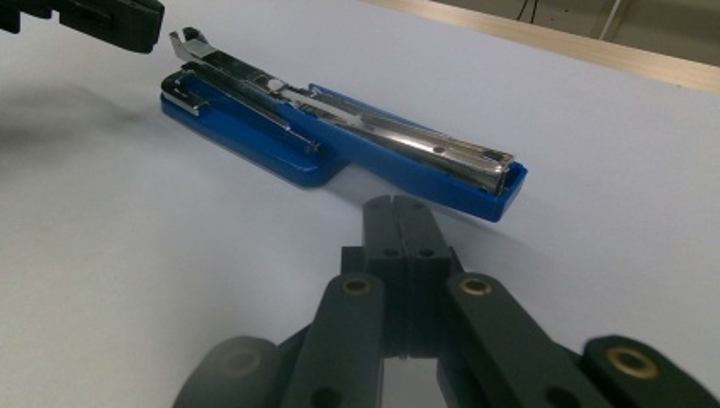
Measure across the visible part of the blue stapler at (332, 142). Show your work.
Real size ~ 4.4 cm
Edges: (315, 186), (350, 99)
Size in the image = sqrt((350 - 315)**2 + (186 - 99)**2) = 94 px
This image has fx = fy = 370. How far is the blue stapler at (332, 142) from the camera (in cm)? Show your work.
Depth = focal length * real size / size in the image = 370 * 4.4 / 94 = 17.3 cm
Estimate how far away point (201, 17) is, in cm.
33.6
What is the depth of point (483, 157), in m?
0.135
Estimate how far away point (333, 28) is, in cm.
31.5
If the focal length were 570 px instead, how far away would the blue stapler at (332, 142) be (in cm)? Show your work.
Depth = focal length * real size / size in the image = 570 * 4.4 / 94 = 26.7 cm
